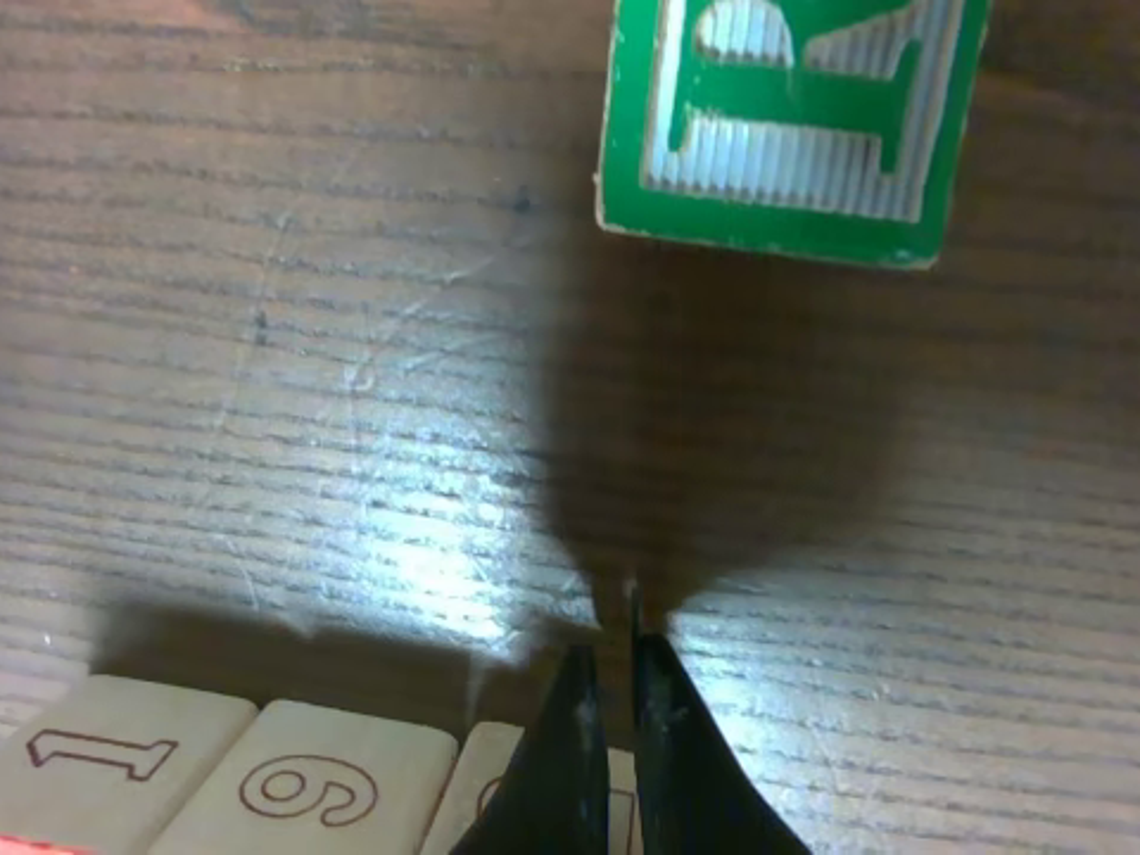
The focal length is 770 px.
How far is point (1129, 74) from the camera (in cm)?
8.3
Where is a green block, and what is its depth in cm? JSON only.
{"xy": [787, 103], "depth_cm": 6.0}
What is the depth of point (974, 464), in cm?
9.6
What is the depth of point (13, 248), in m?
0.102
